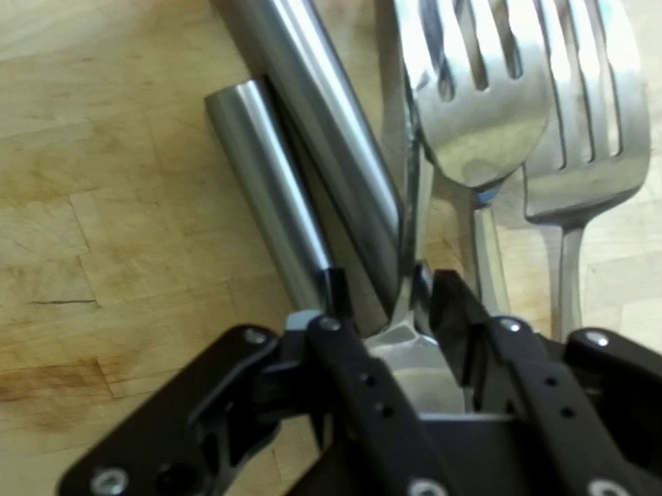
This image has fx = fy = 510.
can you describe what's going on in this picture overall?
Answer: a black gripper is reaching in over some metal utensils on a wooden surface. there are two forks on the right, a spoon by the gripper, and two thick silver cylindrical handles to the left of them.
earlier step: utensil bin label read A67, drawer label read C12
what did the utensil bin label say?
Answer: the utensil bin label said A67.
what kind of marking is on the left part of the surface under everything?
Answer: there's a thin dark crack-like line in the wood, along with some darker brown grain.
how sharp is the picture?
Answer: a bit soft and blurry
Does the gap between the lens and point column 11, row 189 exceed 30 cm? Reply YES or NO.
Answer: NO
